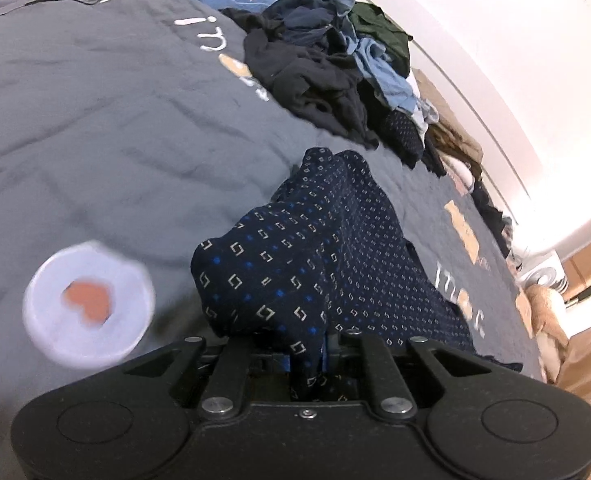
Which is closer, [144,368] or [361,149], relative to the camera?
[144,368]

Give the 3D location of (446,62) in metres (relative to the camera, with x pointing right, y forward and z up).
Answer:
(0.795, 1.291, 0.959)

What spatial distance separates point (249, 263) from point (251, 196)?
0.485ft

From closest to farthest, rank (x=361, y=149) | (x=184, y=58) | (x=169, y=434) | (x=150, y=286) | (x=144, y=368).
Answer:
(x=169, y=434) → (x=144, y=368) → (x=150, y=286) → (x=184, y=58) → (x=361, y=149)

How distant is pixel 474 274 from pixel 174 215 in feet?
2.318

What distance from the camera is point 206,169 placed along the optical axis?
0.787 feet

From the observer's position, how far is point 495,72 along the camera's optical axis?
48.25 inches

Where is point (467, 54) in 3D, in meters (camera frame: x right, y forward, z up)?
(0.914, 1.227, 1.012)

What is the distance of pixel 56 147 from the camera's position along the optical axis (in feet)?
0.502

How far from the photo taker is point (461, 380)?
0.214 ft

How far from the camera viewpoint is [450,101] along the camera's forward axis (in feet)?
4.527

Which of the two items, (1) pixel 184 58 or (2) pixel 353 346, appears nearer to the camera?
(2) pixel 353 346

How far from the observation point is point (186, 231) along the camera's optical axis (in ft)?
0.647

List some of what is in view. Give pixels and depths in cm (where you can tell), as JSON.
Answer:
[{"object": "navy garment", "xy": [299, 252]}, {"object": "heart", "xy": [89, 301], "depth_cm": 13.0}, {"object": "grey bed cover", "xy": [96, 117], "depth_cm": 18.8}]

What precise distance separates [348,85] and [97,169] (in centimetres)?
41.6

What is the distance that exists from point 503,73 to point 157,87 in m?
1.776

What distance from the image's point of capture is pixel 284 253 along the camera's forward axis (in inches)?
5.25

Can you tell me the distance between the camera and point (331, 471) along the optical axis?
0.141 ft
